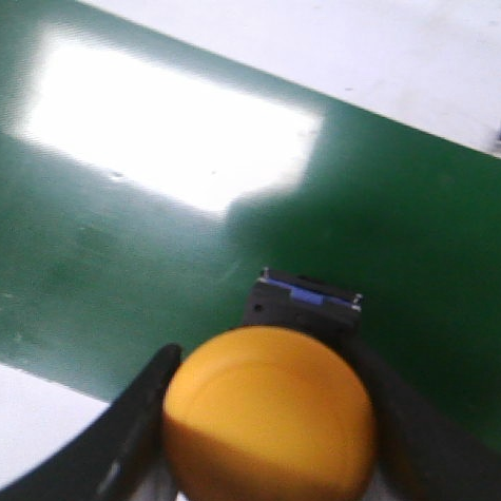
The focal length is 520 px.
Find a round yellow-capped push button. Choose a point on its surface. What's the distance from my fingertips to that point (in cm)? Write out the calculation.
Where the fingertips would meet: at (270, 383), depth ≈ 11.7 cm
Round yellow-capped push button: at (268, 415), depth ≈ 8.7 cm
Forward = object depth - fingertip depth = 8.7 - 11.7 = -3.0 cm
Right of the fingertips ≈ -0.1 cm
Down from the fingertips ≈ -0.3 cm
Total distance = sqrt(forward^2 + right^2 + down^2) = sqrt((-3.0)^2 + (-0.1)^2 + (-0.3)^2) = 3.0 cm
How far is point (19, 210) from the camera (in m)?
0.217
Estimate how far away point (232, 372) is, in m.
0.090
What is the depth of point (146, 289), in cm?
21.5
